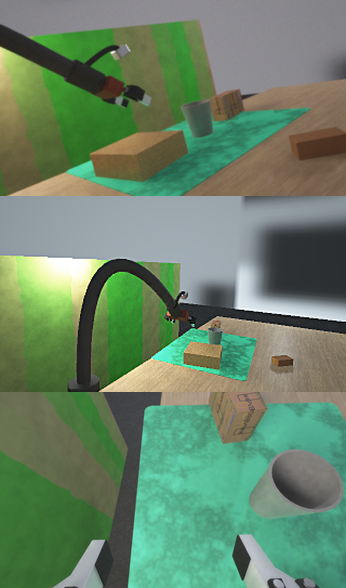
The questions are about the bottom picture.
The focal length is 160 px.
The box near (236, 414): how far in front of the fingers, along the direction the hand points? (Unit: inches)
6.4 inches
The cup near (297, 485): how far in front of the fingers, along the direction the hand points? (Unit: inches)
4.0 inches
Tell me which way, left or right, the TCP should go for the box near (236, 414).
right
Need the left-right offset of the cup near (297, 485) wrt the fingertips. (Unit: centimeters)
16.5 centimeters right
